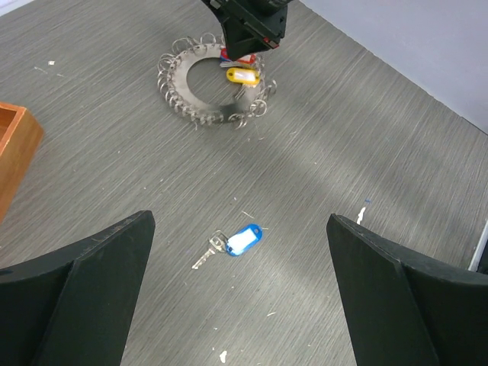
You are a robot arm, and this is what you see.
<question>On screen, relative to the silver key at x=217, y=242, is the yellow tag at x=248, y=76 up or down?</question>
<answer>up</answer>
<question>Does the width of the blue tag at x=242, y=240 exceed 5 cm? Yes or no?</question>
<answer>No</answer>
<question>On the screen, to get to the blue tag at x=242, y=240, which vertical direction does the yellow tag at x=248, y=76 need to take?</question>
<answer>down</answer>
